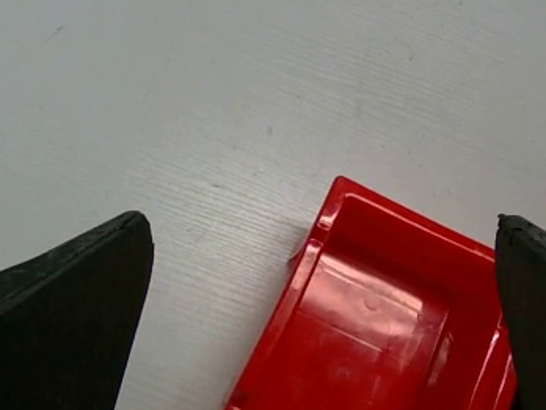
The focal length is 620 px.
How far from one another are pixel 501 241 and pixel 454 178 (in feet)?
0.961

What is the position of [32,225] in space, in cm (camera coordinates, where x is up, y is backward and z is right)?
(-1.1, -38.8, -14.3)

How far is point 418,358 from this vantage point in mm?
387

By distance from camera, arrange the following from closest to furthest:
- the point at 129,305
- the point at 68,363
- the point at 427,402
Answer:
the point at 68,363
the point at 129,305
the point at 427,402

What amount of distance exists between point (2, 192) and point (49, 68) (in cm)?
8.5

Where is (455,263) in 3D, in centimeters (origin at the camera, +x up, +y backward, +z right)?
(-3.2, -33.7, 10.2)

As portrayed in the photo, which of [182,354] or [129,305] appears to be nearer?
[129,305]

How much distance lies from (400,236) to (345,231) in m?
0.033

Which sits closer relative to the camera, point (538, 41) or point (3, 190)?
point (3, 190)

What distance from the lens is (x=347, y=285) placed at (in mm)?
393

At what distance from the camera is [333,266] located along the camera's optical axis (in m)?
0.394

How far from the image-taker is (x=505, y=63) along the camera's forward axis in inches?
17.65

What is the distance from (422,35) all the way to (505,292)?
350 millimetres

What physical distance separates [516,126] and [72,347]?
39.6 centimetres

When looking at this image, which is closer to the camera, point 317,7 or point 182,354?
point 182,354

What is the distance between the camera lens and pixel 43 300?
0.103 m

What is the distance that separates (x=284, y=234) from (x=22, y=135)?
175mm

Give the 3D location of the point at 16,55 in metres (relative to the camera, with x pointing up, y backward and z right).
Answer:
(0.097, -0.412, -0.165)

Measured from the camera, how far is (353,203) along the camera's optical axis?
33.0 cm

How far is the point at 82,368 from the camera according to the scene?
0.118 m

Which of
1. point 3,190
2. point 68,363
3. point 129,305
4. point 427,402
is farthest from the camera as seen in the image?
point 3,190

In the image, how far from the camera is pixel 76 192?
15.55 inches

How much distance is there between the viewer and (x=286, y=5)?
0.441m
